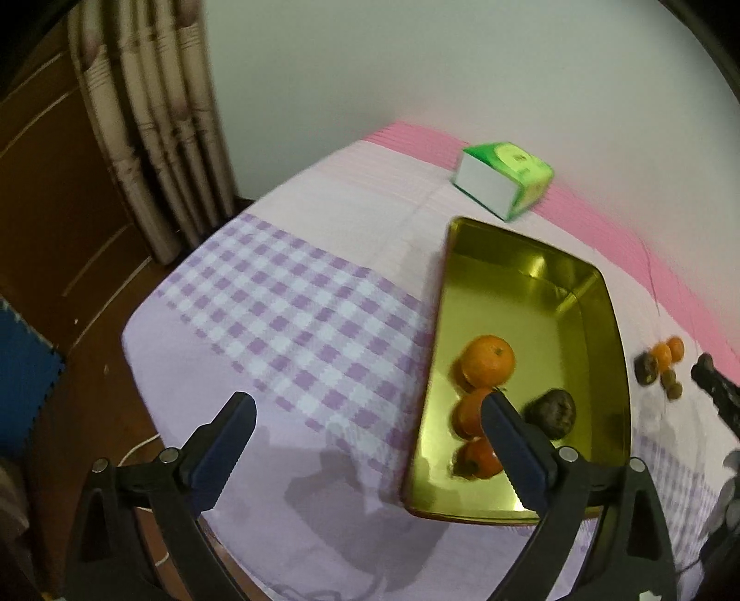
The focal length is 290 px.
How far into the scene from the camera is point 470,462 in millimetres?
156

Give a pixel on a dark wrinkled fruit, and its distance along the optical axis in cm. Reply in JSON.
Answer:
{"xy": [552, 411], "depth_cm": 17.1}

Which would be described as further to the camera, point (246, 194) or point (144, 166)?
point (246, 194)

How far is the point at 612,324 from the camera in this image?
19.0cm

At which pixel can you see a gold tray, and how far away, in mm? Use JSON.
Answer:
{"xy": [596, 296], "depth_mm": 221}

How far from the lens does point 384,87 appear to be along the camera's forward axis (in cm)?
44.1

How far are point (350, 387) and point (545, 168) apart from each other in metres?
0.388

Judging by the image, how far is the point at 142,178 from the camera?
601mm

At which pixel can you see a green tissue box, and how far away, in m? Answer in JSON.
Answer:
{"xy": [504, 178], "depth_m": 0.286}

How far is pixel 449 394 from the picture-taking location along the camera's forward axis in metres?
0.199

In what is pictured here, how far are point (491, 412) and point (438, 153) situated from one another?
0.446 meters

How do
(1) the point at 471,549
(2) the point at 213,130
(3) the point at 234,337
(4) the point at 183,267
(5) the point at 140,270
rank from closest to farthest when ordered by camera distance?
(1) the point at 471,549 → (3) the point at 234,337 → (4) the point at 183,267 → (2) the point at 213,130 → (5) the point at 140,270

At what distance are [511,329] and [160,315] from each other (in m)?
0.326

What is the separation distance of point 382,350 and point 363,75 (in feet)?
1.858

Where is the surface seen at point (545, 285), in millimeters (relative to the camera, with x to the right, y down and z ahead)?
(190, -32, 263)

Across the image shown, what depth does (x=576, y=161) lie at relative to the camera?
0.347 metres

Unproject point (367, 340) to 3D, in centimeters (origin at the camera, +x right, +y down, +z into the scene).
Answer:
(-0.1, 1.9, 21.9)

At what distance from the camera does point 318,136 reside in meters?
0.619

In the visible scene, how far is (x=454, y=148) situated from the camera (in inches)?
16.99

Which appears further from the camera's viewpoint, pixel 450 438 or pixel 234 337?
pixel 234 337
